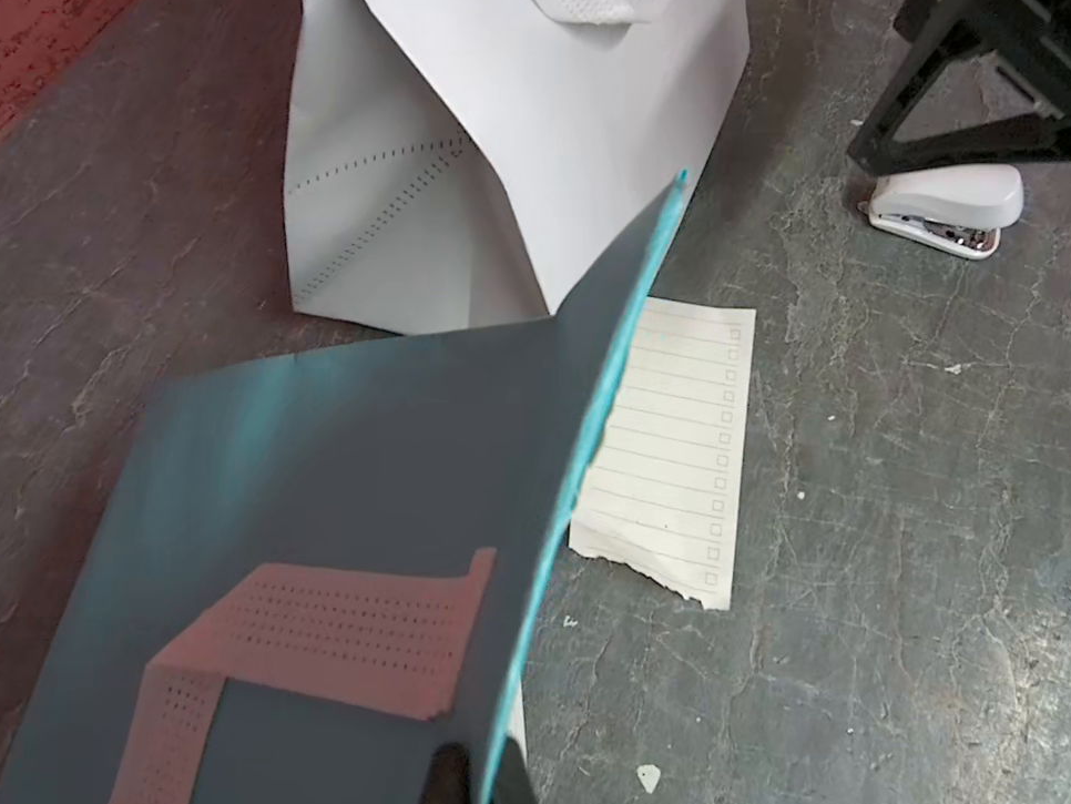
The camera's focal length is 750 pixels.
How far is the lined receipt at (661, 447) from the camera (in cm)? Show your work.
Physical span ~ 12.5 cm
Edge pixels: (649, 575), (675, 302)
Span in the image = sqrt((675 - 649)**2 + (575 - 302)**2) = 274 px
Depth = focal length * physical span / span in the image = 750 * 12.5 / 274 = 34.2 cm
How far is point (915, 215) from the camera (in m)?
0.37
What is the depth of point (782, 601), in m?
0.31
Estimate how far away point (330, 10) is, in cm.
20.4
